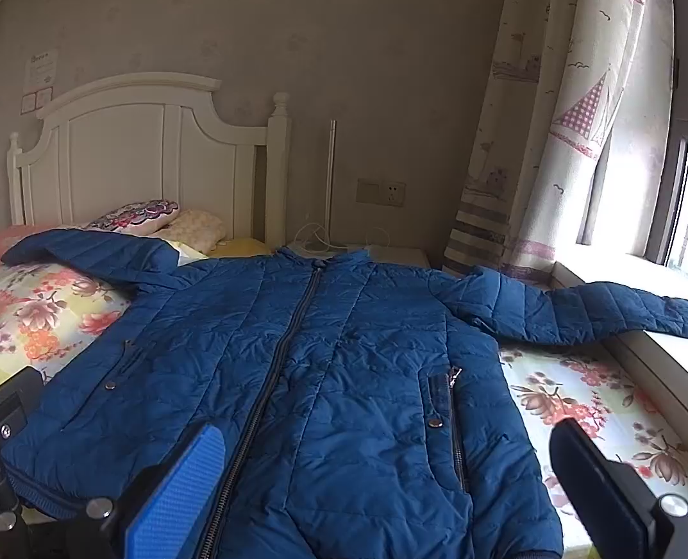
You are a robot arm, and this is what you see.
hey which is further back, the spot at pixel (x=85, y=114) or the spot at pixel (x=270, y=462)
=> The spot at pixel (x=85, y=114)
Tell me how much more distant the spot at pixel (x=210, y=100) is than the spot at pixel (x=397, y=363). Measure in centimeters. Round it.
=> 90 cm
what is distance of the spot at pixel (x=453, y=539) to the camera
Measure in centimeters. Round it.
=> 22 cm
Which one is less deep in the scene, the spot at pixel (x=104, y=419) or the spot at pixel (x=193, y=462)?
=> The spot at pixel (x=193, y=462)
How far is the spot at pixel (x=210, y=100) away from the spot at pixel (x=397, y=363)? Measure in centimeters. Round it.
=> 132 cm
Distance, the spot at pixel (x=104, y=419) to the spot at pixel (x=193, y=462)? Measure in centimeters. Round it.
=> 30 cm
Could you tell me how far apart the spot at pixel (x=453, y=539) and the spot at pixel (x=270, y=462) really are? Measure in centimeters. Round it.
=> 14 cm
